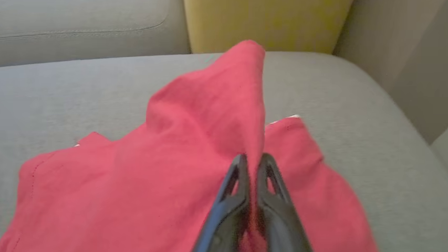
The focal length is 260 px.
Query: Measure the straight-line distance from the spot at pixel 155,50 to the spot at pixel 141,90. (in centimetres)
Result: 21.3 cm.
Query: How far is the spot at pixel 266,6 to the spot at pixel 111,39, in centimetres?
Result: 28.8 cm.
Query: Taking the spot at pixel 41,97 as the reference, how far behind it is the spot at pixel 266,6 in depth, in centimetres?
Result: 7.9 cm.
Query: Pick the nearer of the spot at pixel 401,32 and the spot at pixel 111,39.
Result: The spot at pixel 401,32.
